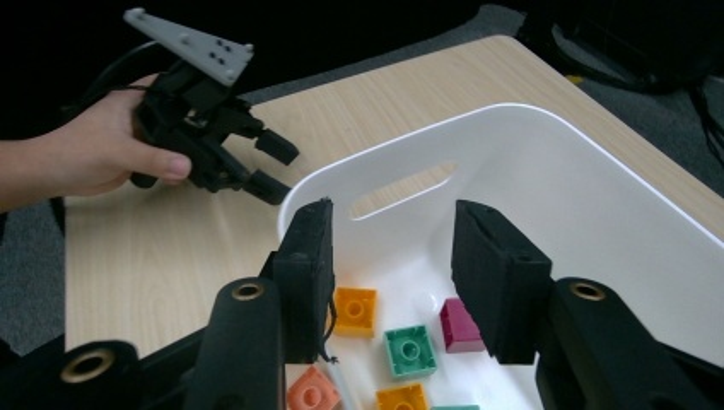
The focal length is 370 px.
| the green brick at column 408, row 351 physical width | 3 centimetres |
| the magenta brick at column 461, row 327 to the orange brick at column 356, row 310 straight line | 8 centimetres |
